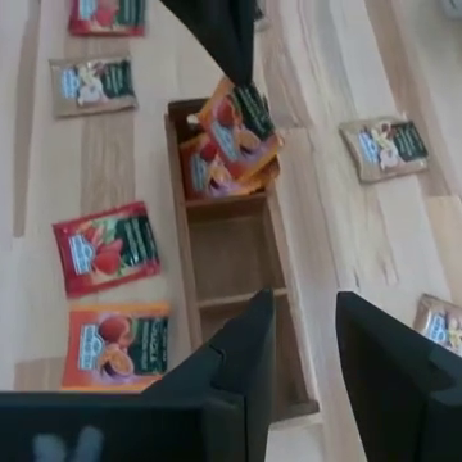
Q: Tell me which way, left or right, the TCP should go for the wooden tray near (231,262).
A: Left
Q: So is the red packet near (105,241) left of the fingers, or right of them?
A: Left
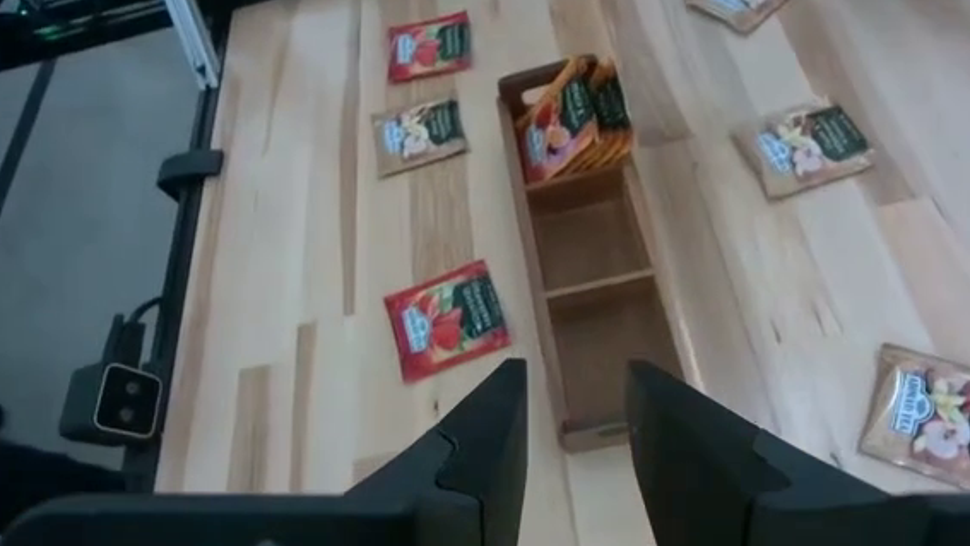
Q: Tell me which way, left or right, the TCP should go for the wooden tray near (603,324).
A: Right
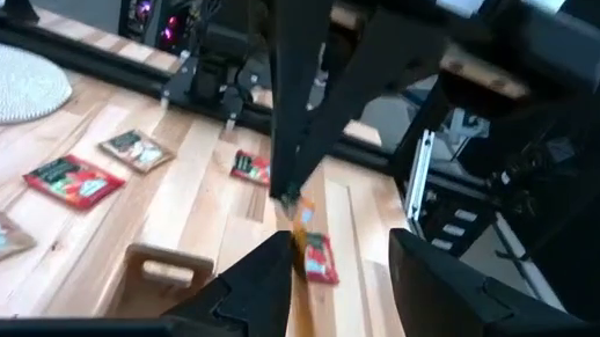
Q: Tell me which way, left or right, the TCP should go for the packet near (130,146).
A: Left
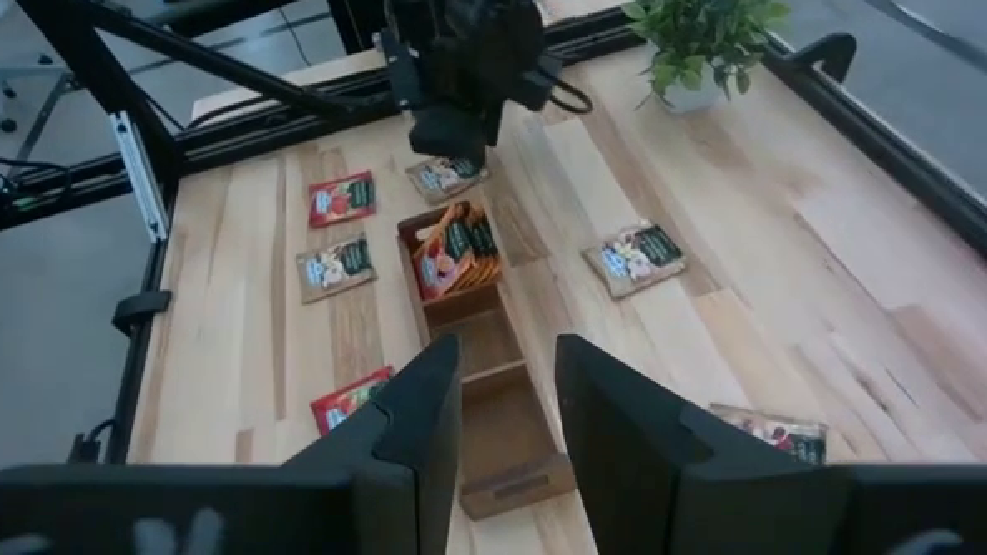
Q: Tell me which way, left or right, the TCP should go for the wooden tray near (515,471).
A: Right
